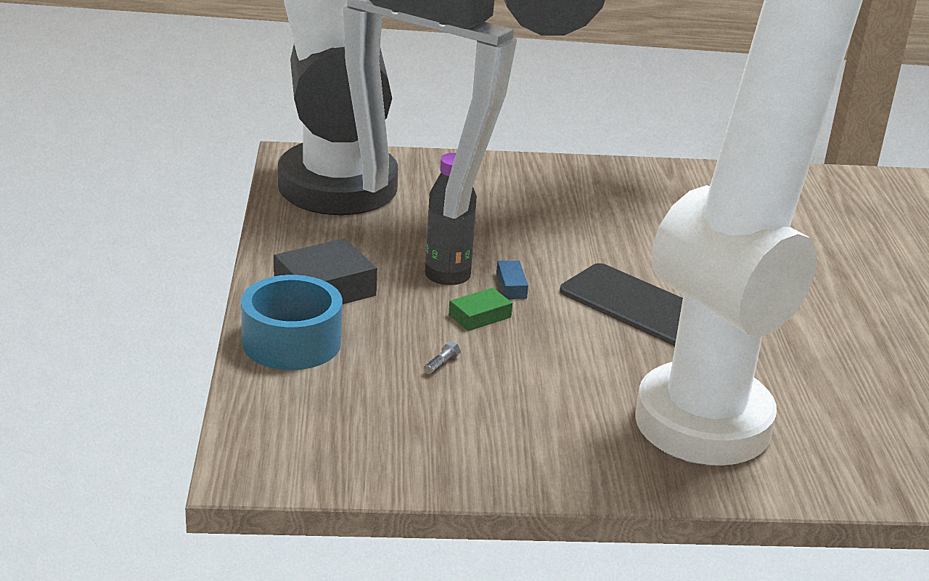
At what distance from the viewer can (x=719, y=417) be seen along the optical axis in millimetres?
1234

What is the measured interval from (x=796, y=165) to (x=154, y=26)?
3686mm

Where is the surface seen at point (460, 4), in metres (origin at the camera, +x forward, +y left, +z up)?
(0.834, 0.002, 0.170)

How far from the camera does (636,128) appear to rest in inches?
159.58

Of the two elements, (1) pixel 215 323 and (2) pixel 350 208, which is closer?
(2) pixel 350 208

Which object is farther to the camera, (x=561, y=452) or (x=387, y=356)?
(x=387, y=356)

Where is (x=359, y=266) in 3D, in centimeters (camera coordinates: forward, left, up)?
(142.7, 10.7, 2.5)

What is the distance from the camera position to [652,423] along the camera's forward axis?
124.2cm

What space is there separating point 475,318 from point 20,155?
257.1cm

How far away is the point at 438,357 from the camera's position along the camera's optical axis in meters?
1.33

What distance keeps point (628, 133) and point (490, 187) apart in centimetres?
239.9

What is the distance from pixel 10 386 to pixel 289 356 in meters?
1.64

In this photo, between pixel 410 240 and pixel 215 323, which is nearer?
pixel 410 240

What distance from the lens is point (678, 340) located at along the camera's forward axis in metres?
1.23

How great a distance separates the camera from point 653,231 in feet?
5.27

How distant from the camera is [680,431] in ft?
4.01

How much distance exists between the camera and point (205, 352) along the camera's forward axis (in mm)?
2918
